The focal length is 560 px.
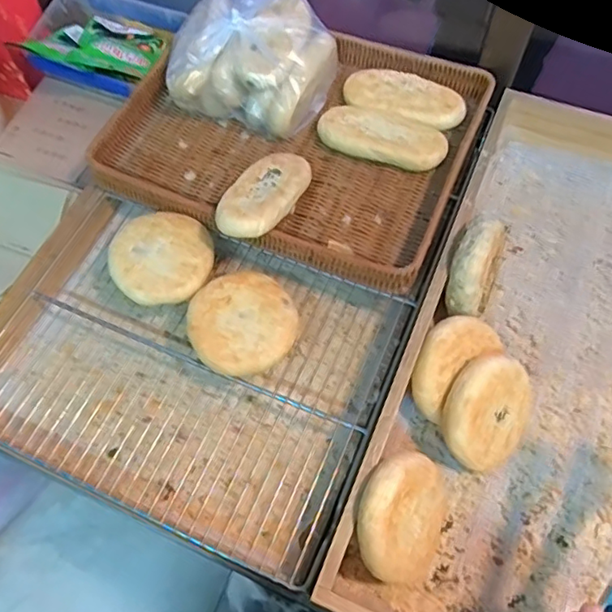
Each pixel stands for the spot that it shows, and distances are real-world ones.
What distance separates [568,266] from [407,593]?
1.362ft

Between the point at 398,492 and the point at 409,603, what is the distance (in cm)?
12.5

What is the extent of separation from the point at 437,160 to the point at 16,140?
581 mm

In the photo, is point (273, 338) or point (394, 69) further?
point (394, 69)

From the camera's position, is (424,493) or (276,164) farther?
(276,164)

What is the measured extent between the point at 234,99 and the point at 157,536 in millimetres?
1032

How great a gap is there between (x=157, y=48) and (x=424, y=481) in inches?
28.15

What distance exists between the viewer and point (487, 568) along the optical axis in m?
0.525

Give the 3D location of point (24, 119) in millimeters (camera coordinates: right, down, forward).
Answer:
(-404, -268, 807)

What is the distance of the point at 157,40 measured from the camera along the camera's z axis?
0.840 metres

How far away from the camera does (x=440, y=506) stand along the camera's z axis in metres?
0.526

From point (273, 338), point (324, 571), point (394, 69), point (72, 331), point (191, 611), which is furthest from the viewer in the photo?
point (191, 611)

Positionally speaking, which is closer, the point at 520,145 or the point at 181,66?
the point at 181,66

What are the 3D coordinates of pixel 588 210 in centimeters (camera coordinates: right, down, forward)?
(35.7, -12.0, 70.9)

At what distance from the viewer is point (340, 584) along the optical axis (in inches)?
20.69

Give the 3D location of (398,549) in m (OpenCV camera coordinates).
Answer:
(0.077, 0.204, 0.470)

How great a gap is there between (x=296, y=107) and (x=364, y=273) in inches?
8.91

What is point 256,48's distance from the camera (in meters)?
0.656

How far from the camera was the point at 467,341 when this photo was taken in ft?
1.779

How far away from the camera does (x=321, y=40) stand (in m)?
0.692

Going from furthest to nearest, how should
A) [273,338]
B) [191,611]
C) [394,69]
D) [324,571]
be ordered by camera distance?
[191,611] → [394,69] → [273,338] → [324,571]

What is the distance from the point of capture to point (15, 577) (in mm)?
1310

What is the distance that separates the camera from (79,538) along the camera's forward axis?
1338 millimetres
